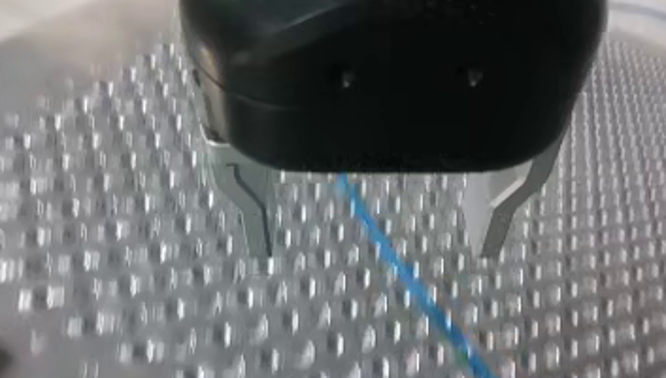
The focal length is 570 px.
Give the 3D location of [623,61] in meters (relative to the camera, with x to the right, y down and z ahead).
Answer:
(0.299, -0.131, 0.601)

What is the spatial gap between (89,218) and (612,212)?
307mm

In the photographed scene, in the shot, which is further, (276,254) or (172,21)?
(172,21)

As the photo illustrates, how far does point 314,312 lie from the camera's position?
0.765ft

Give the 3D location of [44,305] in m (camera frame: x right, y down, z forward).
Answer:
(-0.101, 0.041, 0.199)

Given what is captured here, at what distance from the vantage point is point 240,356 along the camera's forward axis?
0.207 m

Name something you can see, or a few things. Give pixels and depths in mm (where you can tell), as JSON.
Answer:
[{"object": "perforated bench", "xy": [66, 256], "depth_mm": 217}, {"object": "blue cable", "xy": [412, 282]}]

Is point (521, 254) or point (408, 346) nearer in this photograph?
point (408, 346)

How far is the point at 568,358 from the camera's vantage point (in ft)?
0.846

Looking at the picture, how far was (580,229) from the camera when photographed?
340 millimetres

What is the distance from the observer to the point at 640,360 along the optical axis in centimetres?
27.2

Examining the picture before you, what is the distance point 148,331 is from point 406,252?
12.8 cm

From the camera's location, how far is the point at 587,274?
309mm

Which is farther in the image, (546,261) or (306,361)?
(546,261)

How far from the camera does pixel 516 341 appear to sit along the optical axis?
10.09 inches

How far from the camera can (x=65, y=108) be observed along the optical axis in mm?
280

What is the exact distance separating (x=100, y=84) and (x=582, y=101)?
0.379 metres
